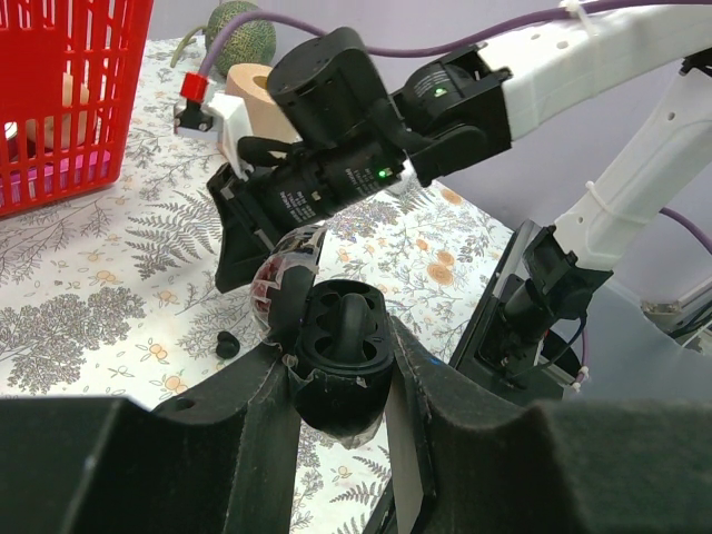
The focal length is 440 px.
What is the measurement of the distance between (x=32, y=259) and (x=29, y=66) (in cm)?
16.8

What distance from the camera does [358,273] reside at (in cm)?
54.3

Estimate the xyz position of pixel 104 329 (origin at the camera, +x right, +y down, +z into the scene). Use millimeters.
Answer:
(-211, 51, 376)

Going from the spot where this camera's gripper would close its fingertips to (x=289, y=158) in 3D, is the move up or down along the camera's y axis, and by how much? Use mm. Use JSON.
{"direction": "up", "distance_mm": 106}

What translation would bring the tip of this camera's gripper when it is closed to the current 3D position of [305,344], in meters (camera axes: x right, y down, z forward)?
(-0.009, 0.000, -0.042)

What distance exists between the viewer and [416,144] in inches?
11.90

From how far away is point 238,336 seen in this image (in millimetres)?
421

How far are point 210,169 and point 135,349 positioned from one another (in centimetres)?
28.7

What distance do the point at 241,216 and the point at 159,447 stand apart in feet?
1.090

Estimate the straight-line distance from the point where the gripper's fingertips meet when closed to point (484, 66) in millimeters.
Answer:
241

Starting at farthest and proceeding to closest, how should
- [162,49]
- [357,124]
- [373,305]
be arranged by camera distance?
[162,49] → [357,124] → [373,305]

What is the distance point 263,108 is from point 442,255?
315mm

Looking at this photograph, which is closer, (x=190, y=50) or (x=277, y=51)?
(x=190, y=50)

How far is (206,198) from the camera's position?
21.09 inches

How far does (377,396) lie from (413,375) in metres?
0.014

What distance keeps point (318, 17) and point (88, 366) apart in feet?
2.344

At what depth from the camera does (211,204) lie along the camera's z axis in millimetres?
532

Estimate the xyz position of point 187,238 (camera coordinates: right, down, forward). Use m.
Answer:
(-0.176, -0.036, 0.481)

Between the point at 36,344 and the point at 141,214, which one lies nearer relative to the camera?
the point at 36,344

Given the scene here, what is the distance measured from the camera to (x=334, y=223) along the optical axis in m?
0.595

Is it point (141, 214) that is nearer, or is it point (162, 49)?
point (141, 214)

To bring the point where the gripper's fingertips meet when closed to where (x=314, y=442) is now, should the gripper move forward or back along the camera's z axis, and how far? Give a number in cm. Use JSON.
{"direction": "back", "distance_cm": 5.6}

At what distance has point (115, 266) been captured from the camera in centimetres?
42.3

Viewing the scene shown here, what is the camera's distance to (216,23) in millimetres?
689

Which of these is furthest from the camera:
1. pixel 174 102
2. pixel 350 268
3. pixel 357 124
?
pixel 174 102

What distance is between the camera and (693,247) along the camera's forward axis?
0.686 meters

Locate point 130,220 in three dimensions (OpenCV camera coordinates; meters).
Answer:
(-0.234, -0.054, 0.469)
